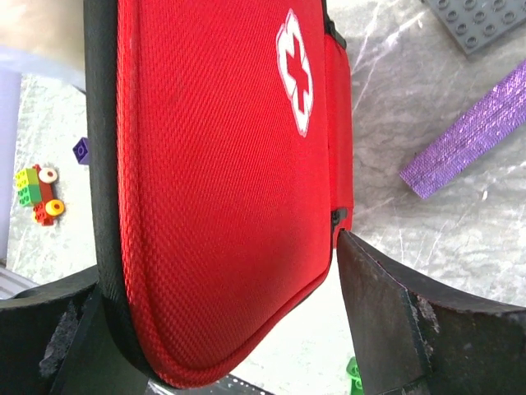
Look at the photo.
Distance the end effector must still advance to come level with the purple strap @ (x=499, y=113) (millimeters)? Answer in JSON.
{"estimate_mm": 149}
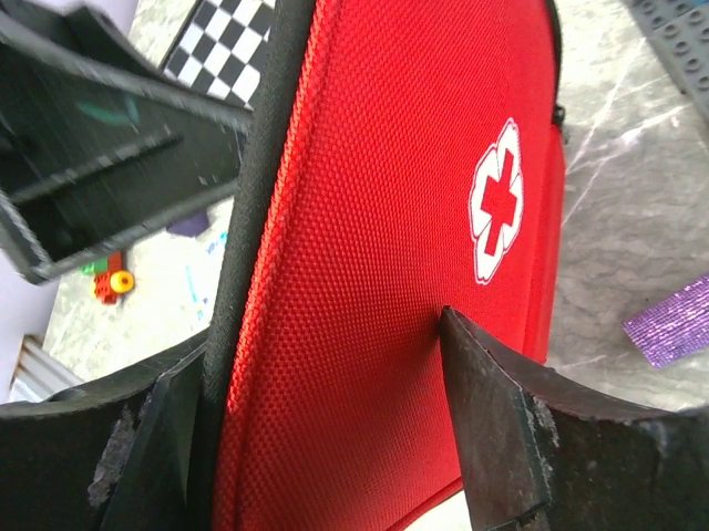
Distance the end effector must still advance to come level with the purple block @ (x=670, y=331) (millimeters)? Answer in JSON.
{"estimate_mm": 65}
